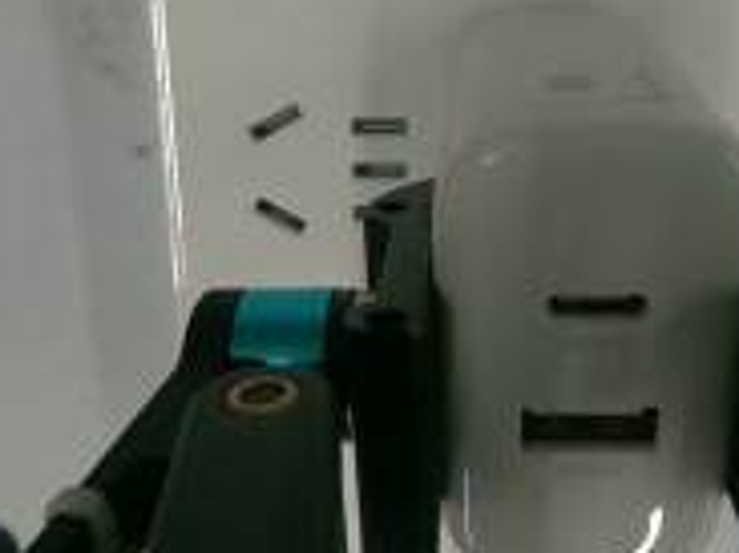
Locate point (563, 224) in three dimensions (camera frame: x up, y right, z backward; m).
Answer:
(0.005, 0.018, -0.078)

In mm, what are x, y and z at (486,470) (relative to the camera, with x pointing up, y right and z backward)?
(-19, 12, -90)

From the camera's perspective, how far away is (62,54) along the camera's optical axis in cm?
14.8

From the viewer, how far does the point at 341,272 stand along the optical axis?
0.429 feet

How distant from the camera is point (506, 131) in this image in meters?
0.076

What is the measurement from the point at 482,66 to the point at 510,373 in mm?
33

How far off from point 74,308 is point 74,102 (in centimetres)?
3.8

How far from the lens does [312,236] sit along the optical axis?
0.129 meters

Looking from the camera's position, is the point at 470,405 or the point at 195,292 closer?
the point at 470,405

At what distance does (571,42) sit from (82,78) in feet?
0.290

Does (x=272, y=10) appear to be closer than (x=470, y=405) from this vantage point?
No

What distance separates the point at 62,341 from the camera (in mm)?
170

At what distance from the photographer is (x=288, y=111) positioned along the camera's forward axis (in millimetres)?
122

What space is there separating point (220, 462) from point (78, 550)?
1.2cm

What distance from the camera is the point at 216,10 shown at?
11.7 cm

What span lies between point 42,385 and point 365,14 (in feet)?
0.329

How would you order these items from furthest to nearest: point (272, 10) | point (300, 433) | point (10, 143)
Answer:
1. point (10, 143)
2. point (272, 10)
3. point (300, 433)

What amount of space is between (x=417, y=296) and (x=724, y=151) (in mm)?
31

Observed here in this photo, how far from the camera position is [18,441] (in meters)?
0.179

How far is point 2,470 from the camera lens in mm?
182

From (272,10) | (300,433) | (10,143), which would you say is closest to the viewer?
(300,433)

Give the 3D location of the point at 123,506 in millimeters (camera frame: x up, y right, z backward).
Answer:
(-18, -19, -74)

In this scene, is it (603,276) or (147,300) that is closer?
(603,276)
